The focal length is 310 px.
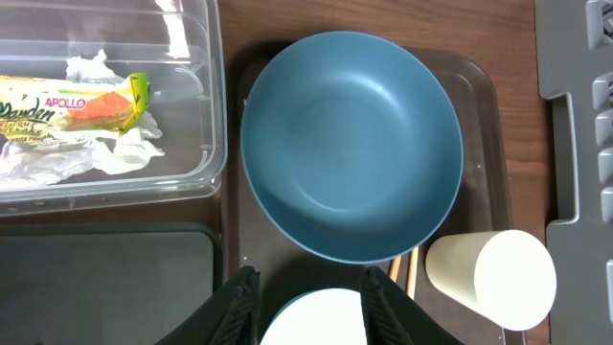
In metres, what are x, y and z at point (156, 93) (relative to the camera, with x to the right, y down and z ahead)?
(-0.135, -0.071, 0.275)

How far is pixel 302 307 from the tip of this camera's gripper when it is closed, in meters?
0.173

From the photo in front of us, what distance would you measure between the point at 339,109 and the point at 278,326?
0.205 m

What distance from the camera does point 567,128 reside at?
355 millimetres

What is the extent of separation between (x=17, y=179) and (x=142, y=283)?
0.375 feet

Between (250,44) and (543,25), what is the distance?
372 millimetres

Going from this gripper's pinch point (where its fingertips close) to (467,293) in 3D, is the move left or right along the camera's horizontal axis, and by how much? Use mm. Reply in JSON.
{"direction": "right", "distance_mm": 127}

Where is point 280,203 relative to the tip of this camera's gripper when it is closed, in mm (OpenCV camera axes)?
(-24, -7, 180)

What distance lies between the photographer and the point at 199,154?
0.277m

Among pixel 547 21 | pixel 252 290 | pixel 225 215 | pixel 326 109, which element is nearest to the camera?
pixel 252 290

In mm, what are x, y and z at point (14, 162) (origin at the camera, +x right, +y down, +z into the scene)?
(-203, -7, 212)

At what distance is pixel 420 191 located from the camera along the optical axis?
0.299m

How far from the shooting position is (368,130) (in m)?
0.319

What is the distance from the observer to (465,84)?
0.360 m

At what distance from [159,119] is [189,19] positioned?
9.3cm

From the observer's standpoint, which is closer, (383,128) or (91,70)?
(91,70)

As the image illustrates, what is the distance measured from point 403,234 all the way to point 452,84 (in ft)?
0.633

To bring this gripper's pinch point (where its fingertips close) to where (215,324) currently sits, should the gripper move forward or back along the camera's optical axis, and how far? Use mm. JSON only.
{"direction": "back", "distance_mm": 35}

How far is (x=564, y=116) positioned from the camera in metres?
0.361

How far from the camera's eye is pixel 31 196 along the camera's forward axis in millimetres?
237

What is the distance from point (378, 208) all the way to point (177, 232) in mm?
187

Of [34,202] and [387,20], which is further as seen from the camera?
[387,20]

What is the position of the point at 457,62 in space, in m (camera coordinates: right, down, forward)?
(0.171, -0.127, 0.355)

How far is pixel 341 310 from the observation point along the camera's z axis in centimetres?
27.1

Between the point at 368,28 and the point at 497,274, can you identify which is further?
the point at 368,28

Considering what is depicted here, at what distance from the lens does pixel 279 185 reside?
0.936 ft

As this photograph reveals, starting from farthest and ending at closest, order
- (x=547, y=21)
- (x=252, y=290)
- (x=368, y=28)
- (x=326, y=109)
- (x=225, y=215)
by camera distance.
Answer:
(x=547, y=21) → (x=368, y=28) → (x=326, y=109) → (x=225, y=215) → (x=252, y=290)
